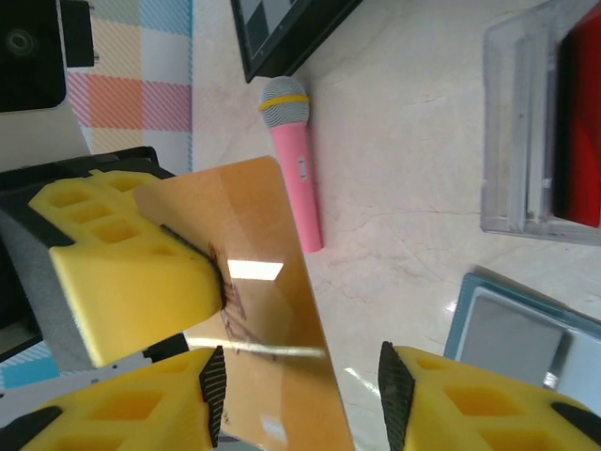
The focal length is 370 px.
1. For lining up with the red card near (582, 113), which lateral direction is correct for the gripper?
Right
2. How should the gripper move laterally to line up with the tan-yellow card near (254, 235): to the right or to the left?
Left
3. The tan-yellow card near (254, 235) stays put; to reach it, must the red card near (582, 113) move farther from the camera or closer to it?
Closer
